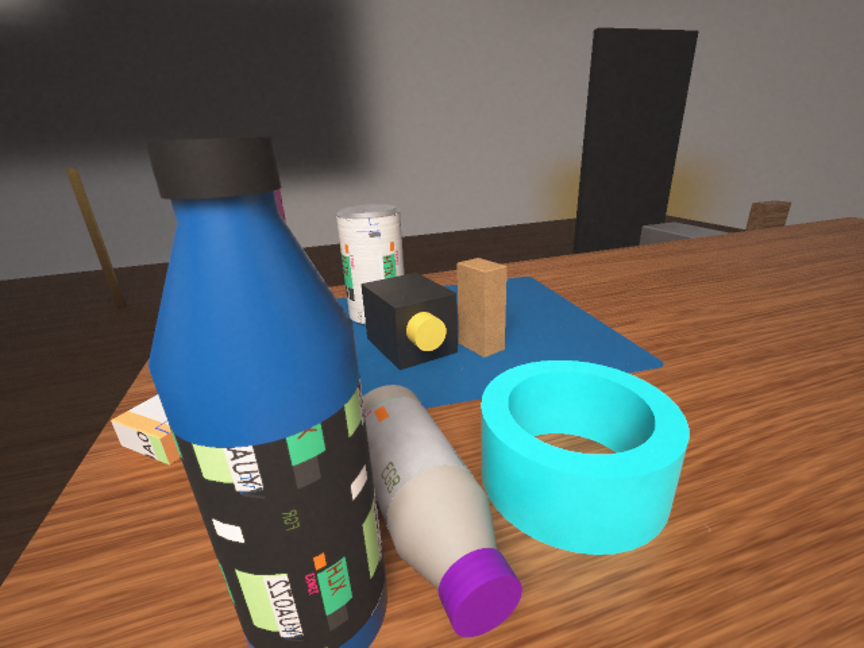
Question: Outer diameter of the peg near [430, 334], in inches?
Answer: 1

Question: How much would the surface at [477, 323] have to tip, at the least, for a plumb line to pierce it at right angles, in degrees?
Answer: 90

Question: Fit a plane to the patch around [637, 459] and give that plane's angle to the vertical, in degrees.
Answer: 90

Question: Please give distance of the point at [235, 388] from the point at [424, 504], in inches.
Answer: 4

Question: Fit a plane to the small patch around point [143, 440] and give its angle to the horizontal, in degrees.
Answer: 89

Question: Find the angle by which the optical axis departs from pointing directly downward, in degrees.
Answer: 66

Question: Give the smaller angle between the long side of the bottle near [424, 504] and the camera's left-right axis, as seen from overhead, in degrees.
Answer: 67

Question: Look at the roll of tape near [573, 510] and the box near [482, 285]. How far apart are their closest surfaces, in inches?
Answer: 4

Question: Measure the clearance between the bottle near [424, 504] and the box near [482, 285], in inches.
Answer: 5

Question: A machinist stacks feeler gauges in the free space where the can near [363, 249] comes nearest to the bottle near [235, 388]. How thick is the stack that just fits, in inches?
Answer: 11

